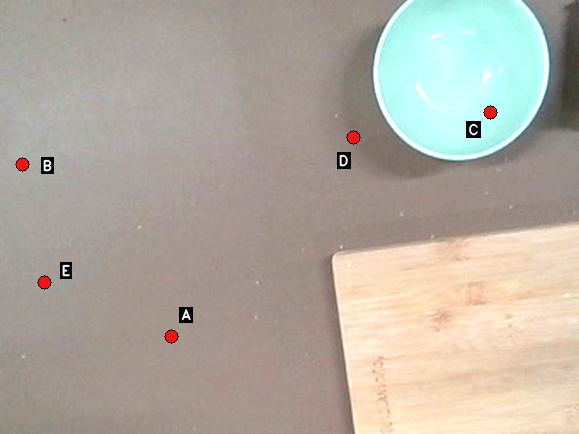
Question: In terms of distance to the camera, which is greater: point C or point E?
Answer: point E

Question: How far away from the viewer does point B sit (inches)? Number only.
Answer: 21.7

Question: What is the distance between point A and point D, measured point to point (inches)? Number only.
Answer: 8.9

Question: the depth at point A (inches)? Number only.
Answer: 21.8

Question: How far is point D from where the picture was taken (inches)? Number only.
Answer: 20.5

